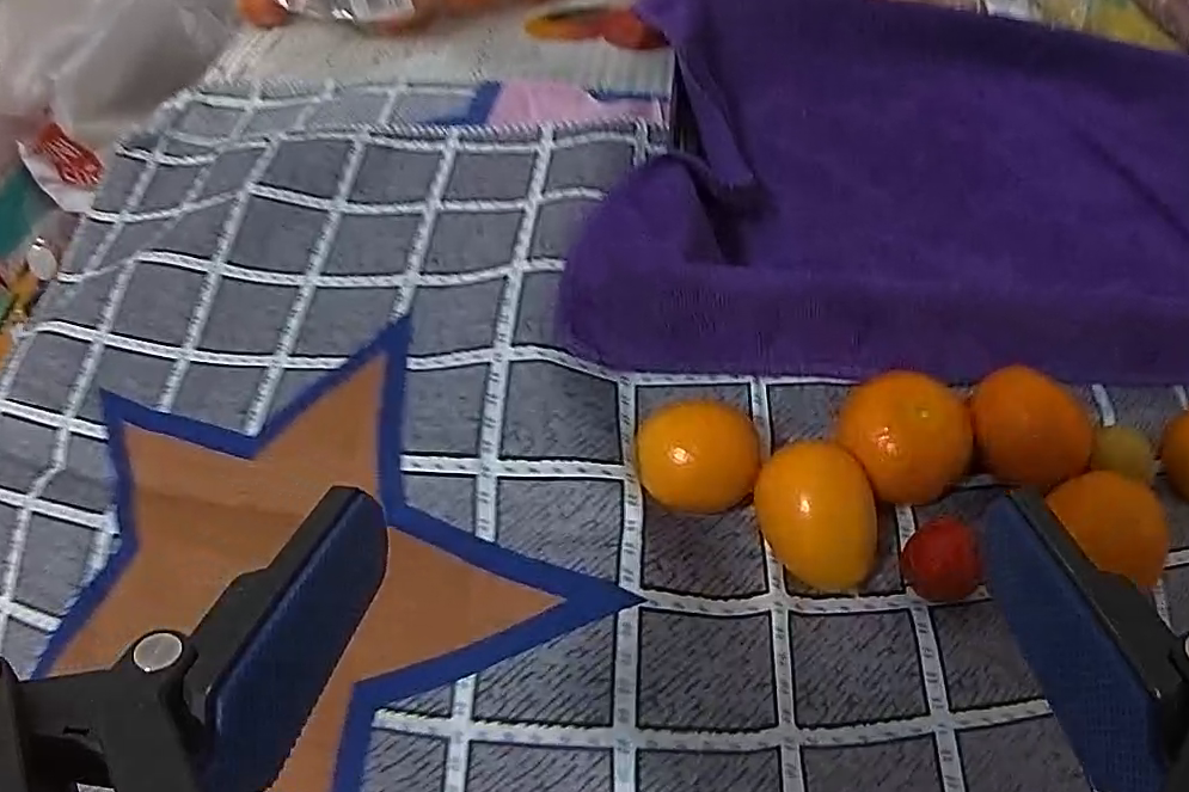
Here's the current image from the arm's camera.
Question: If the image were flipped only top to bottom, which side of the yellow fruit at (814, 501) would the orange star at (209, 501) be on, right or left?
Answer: Left

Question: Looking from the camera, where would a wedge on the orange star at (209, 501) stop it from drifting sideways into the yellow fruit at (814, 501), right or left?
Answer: Right

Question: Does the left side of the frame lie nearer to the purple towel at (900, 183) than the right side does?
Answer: No

